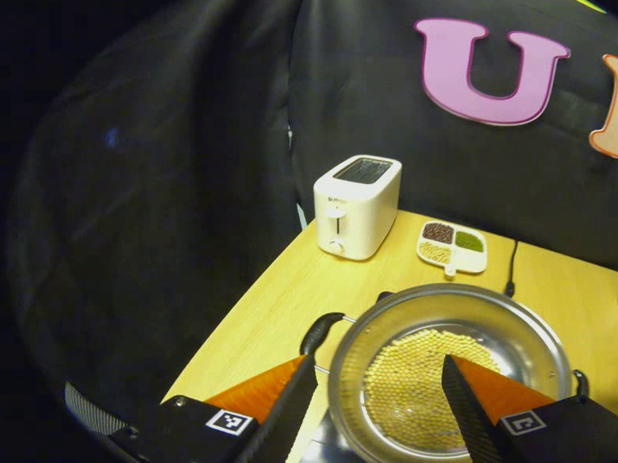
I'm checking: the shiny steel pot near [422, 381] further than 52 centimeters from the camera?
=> no
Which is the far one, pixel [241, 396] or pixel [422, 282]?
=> pixel [422, 282]
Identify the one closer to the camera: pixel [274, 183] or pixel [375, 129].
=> pixel [375, 129]
